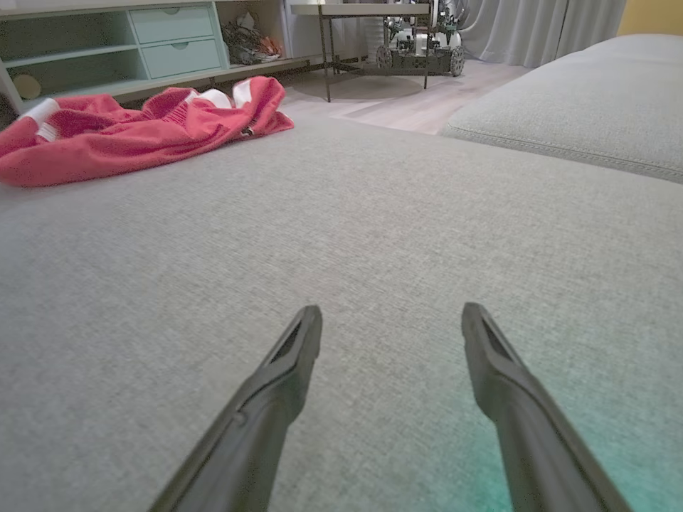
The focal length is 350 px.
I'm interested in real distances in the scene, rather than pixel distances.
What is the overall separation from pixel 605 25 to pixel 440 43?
1415 millimetres

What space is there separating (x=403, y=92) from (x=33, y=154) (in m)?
2.251

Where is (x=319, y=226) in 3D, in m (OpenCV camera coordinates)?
(-0.011, -0.016, 0.201)

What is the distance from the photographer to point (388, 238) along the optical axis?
185 mm

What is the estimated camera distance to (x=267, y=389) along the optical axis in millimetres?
83

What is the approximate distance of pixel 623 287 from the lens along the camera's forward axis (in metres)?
0.139

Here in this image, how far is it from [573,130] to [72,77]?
227.1 cm

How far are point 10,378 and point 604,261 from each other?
25.8 centimetres

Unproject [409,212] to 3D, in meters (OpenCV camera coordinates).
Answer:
(0.040, -0.025, 0.205)

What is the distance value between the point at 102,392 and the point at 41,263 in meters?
0.113

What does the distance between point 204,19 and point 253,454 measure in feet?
8.011

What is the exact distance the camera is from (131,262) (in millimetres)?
195

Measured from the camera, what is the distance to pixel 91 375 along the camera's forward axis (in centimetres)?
14.3

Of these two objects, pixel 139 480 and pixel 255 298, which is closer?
pixel 139 480

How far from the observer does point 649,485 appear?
0.083m

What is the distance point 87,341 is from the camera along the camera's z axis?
15.6 cm

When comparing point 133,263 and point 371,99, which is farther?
point 371,99

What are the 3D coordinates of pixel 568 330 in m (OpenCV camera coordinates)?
(0.086, 0.028, 0.125)

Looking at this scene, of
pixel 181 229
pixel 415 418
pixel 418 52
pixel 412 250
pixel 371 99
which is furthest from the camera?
pixel 418 52

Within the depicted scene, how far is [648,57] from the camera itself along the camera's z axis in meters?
0.841

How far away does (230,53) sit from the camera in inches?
89.32

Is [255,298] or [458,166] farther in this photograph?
[458,166]

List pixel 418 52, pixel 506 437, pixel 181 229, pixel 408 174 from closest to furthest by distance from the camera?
1. pixel 506 437
2. pixel 181 229
3. pixel 408 174
4. pixel 418 52
